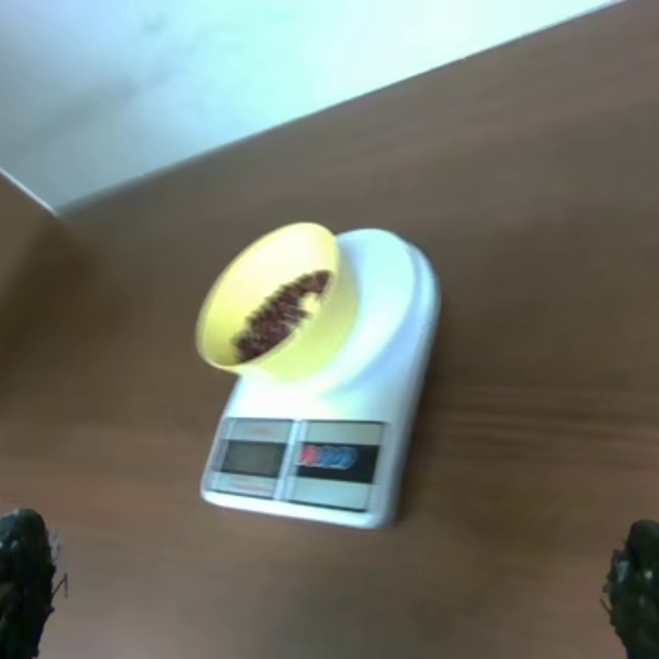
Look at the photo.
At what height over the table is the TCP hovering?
The tips are 22.3 centimetres up.
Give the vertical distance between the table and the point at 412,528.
Its height is 0.0 centimetres.
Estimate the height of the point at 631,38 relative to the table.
Its height is 0.0 centimetres.
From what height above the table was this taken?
It's 30.3 centimetres up.
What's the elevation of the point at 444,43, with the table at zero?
It's 2.0 centimetres up.
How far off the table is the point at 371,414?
Its height is 2.3 centimetres.
